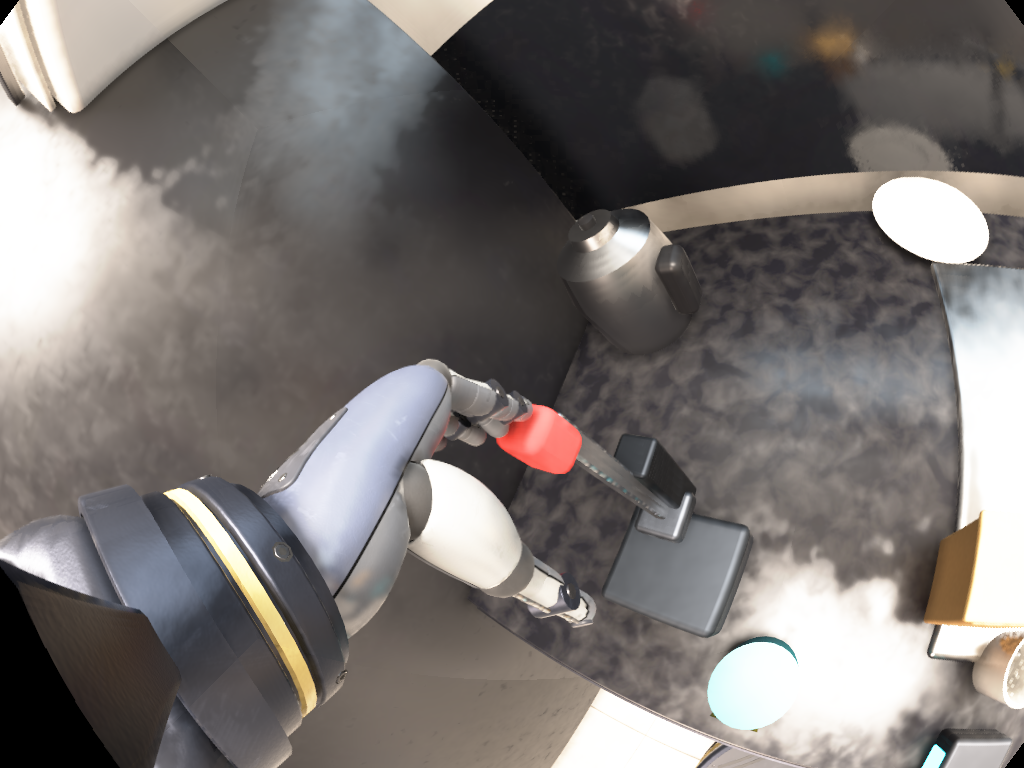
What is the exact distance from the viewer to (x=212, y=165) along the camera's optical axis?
30.7cm

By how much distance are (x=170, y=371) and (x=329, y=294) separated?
23.0 centimetres

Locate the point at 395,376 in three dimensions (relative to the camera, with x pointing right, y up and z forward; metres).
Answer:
(-0.039, 0.003, 0.123)

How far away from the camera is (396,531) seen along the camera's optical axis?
81 mm

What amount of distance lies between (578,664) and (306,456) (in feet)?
1.771

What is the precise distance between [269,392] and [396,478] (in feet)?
1.343

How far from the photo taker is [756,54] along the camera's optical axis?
37.7 centimetres

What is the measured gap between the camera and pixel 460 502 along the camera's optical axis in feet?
0.316

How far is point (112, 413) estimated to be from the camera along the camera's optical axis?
0.254 m

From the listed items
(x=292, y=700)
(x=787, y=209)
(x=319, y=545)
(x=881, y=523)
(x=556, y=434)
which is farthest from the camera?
(x=787, y=209)

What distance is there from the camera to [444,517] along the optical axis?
0.093m

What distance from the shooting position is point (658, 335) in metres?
0.610

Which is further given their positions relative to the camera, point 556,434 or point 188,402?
point 188,402

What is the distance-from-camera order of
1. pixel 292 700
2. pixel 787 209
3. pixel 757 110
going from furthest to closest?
pixel 787 209, pixel 757 110, pixel 292 700

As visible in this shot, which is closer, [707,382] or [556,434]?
[556,434]

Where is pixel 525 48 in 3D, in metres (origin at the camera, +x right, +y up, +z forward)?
(0.028, 0.701, 0.567)

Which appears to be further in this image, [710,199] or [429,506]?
[710,199]

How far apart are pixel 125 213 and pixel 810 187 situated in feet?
4.462

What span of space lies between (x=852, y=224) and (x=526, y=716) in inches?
56.02

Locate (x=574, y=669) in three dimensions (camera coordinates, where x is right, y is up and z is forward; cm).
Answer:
(9.0, -41.3, 43.1)

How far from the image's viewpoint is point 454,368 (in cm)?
58.4

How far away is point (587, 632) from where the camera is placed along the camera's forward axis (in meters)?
0.456

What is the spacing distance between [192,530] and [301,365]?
0.438 meters
